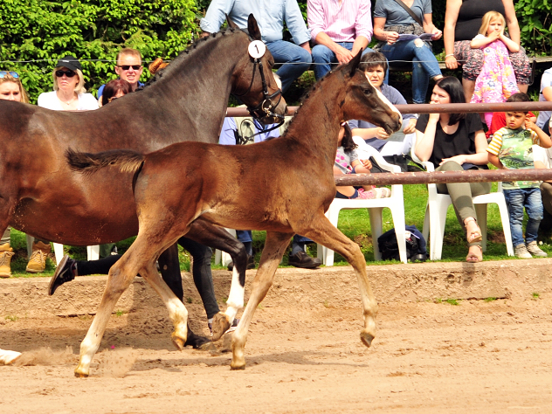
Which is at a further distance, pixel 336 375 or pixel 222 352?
pixel 222 352

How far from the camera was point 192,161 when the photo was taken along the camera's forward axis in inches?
386

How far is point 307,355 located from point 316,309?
9.05 ft

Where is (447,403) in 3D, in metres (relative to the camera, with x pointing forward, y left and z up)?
(8.51, -0.92, -1.05)

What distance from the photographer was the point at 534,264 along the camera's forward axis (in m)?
14.6

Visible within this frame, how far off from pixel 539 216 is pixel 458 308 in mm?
1798

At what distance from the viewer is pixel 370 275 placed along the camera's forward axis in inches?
560

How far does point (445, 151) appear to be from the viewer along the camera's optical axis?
16032 millimetres

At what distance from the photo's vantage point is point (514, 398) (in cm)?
869

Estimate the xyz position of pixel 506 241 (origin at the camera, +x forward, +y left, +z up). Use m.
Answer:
(15.63, -2.27, -0.34)

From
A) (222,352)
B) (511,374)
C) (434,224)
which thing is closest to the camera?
(511,374)

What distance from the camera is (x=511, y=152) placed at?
15.7 metres

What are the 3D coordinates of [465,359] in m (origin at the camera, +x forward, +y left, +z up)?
(10.78, -1.29, -1.04)

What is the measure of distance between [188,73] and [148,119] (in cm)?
71

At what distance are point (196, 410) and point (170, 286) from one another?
12.9 ft

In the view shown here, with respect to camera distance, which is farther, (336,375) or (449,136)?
(449,136)

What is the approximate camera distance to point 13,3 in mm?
19545

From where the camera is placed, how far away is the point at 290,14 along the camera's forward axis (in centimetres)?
1714

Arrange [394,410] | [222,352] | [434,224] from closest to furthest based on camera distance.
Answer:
[394,410] → [222,352] → [434,224]

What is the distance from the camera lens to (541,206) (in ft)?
51.4

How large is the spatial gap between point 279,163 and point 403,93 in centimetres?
1446

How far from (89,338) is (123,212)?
1.24 metres
